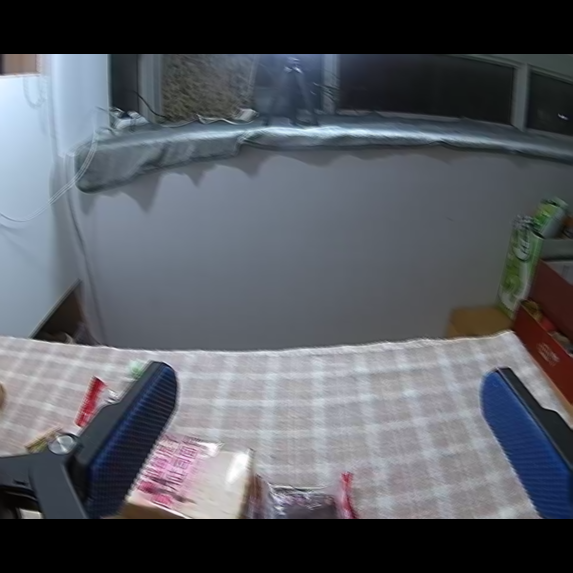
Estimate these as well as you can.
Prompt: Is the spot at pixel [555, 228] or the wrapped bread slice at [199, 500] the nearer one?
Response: the wrapped bread slice at [199, 500]

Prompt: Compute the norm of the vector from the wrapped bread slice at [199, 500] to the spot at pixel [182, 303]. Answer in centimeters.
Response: 70.0 cm

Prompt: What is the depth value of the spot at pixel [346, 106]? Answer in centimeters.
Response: 132.2 cm

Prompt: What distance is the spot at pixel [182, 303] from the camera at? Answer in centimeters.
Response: 87.6 cm

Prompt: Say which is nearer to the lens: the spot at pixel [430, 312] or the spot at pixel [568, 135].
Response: the spot at pixel [430, 312]

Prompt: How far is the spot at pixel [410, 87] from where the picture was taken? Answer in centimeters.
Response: 127.4 cm

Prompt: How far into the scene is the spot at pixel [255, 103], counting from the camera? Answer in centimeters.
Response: 121.6 cm

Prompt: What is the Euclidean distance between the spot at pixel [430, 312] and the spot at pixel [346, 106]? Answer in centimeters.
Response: 90.8 cm

